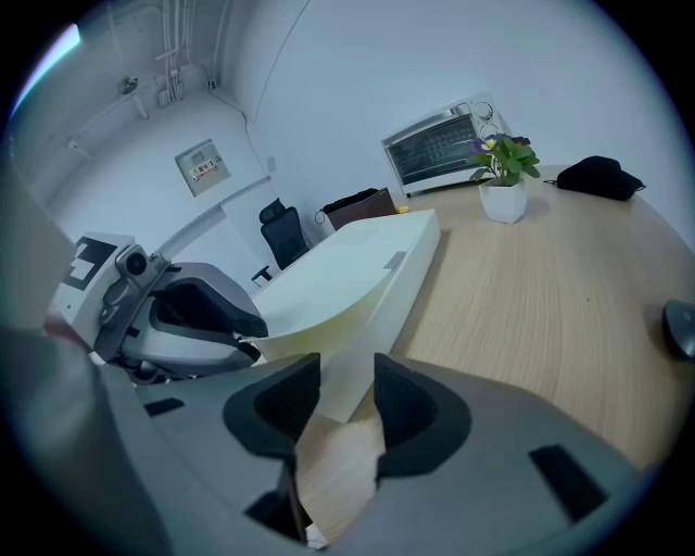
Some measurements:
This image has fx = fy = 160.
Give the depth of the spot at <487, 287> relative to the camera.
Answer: 0.150m
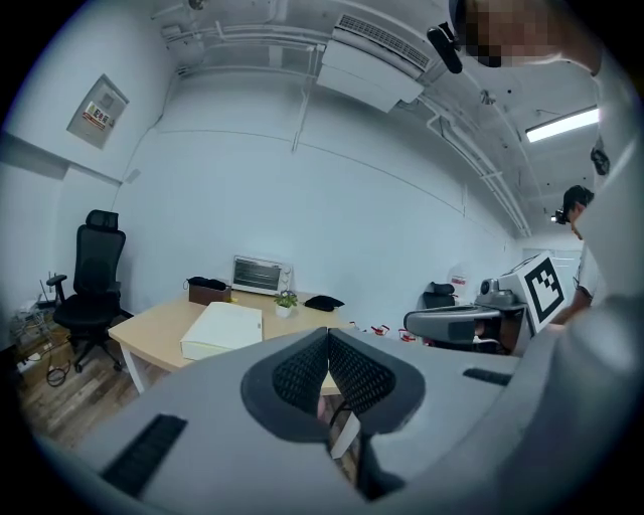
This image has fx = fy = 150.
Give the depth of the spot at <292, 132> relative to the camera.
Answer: 1.244m
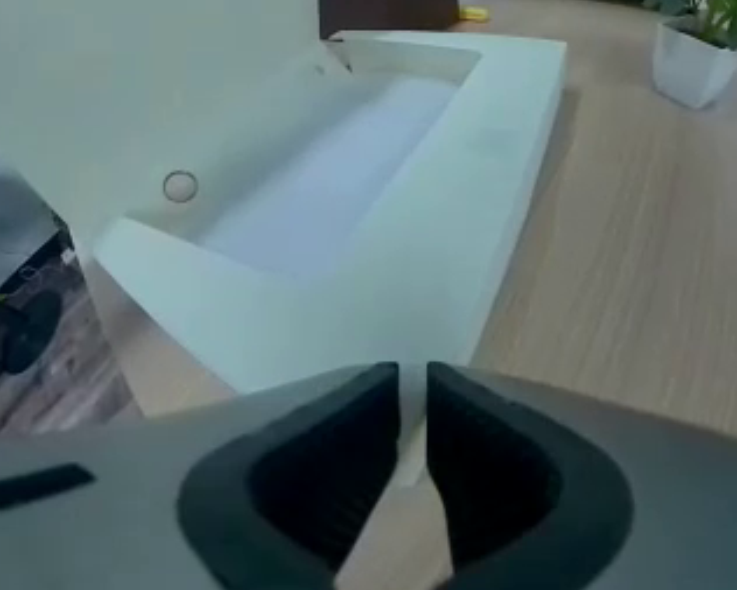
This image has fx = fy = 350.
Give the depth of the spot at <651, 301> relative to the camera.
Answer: 0.157m
